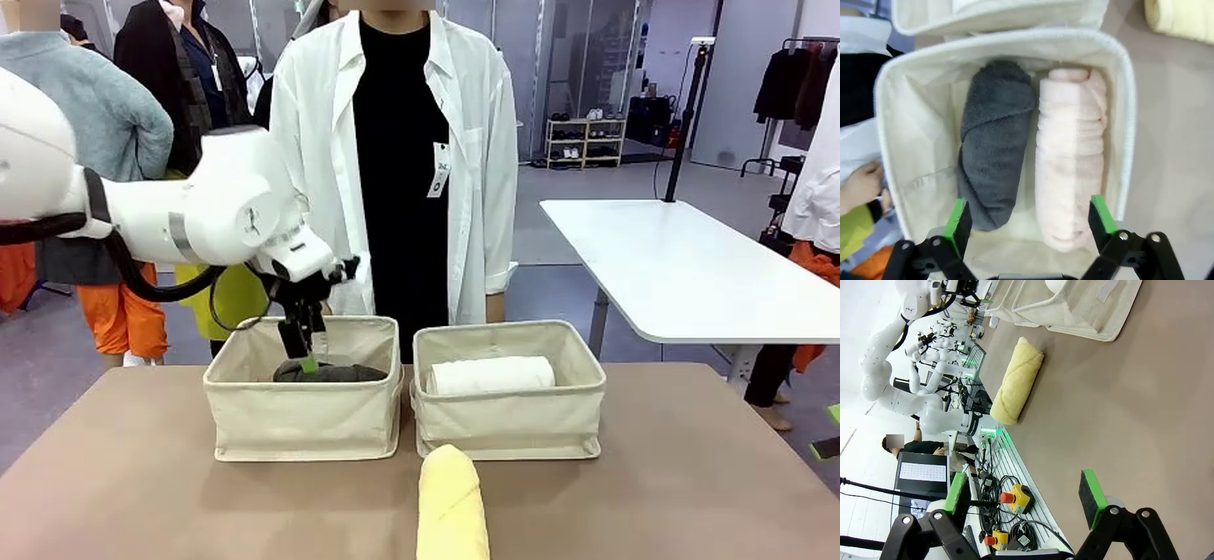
Operator: At what distance from the camera does the cream-peach towel near (1070, 151) appear? I need it in mm.
Robot: It's 209 millimeters away.
Operator: At what distance from the camera does the spot at pixel (971, 160) appear? I need it in mm.
Robot: It's 238 millimeters away.
Operator: At what distance from the camera does the spot at pixel (1039, 79) appear? I need it in mm.
Robot: It's 253 millimeters away.
Operator: At what distance from the camera does the spot at pixel (1161, 62) appear? I need it in mm.
Robot: It's 226 millimeters away.
Operator: At what distance from the camera does the dark grey towel near (995, 140) appear? I need it in mm.
Robot: It's 219 millimeters away.
Operator: At what distance from the camera does the spot at pixel (991, 257) appear? I need it in mm.
Robot: It's 280 millimeters away.
Operator: What distance separates the spot at pixel (1028, 37) from the camera? I need it in mm.
Robot: 127 millimeters from the camera.
